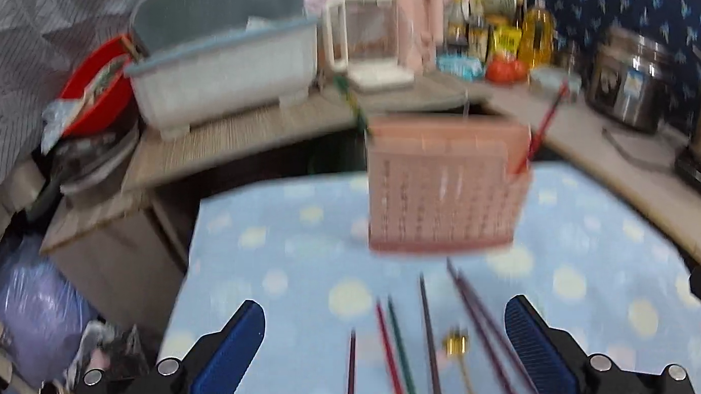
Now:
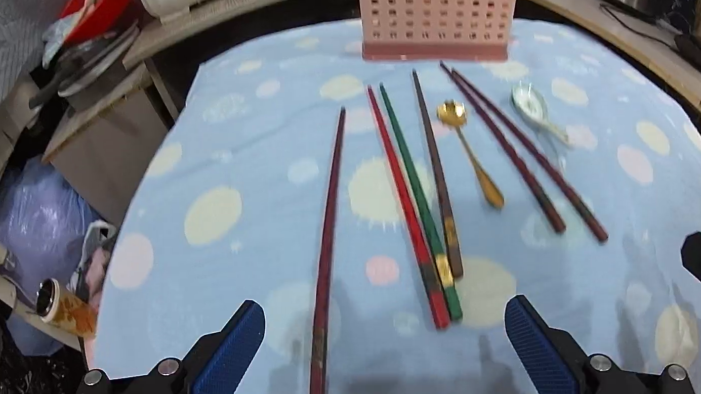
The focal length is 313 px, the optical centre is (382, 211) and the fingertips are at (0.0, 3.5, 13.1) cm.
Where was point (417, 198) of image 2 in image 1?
out of view
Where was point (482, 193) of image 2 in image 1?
out of view
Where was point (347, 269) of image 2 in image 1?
out of view
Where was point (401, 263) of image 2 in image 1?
out of view
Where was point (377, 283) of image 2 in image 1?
out of view
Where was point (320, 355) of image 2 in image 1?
out of view
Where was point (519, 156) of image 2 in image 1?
[512, 385]
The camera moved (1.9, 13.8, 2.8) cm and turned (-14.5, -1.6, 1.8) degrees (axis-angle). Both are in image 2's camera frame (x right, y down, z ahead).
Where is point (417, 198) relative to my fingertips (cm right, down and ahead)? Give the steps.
Match in image 1: out of view, so can't triangulate
Depth ≈ 21.2 cm
Right of the camera = (x − centre x) × depth ÷ focal length = (417 − 382) × 21.2 ÷ 313 = 2.4 cm
Down from the camera = (y − centre y) × depth ÷ focal length = (198 − 211) × 21.2 ÷ 313 = -0.9 cm
From the fingertips = (right, down, depth) − fingertips = (2.4, -0.9, 21.2) − (0.0, 3.5, 13.1) = (2.4, -4.4, 8.1) cm
Between the fingers? no
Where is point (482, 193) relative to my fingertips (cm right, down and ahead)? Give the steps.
Match in image 1: out of view, so can't triangulate
Depth ≈ 21.5 cm
Right of the camera ≈ 7.1 cm
Down from the camera ≈ -1.3 cm
From the fingertips = (right, down, depth) − fingertips = (7.1, -1.3, 21.5) − (0.0, 3.5, 13.1) = (7.1, -4.8, 8.4) cm
Between the fingers? no
